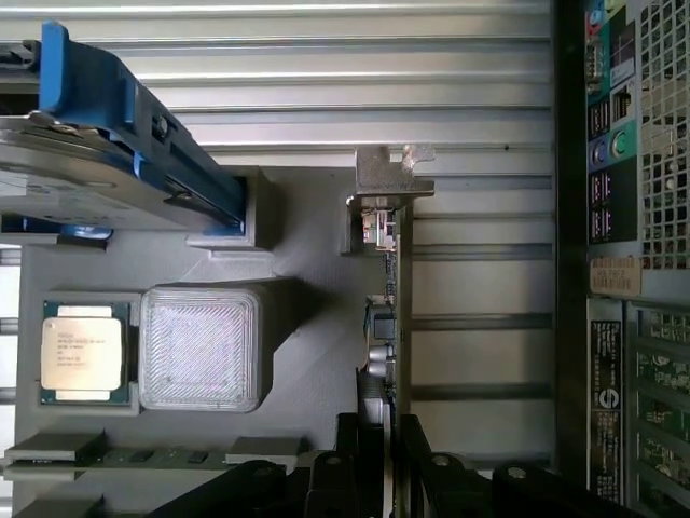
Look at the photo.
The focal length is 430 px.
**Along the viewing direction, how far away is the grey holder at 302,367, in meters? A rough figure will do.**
0.23 meters

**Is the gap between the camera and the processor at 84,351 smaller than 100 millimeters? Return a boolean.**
false

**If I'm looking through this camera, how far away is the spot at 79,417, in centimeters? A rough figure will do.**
23 centimeters

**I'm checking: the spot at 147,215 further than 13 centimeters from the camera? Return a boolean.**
true

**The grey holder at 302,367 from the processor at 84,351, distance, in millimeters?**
114 millimeters

